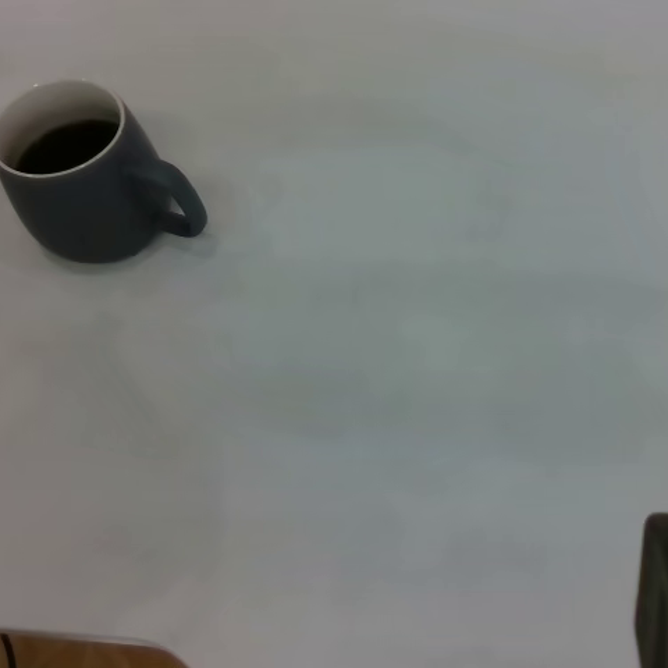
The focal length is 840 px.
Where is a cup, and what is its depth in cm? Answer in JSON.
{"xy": [80, 209], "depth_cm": 52.4}
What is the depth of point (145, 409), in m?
0.523
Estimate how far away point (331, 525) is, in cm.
48.5
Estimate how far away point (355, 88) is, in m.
0.659
